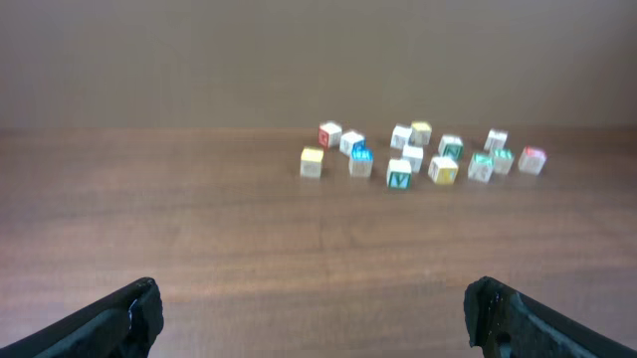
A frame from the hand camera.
quick one: does the white cube near <412, 152> have to move left or right to line up with the gripper? Left.
If the gripper's fingertips can travel only 0.2 metres, is the blue-faced cube near <399, 169> within reach? No.
Does a forward translation of 0.3 metres carry the gripper's fingertips past the point level with the white cube near <412, 152>? No.
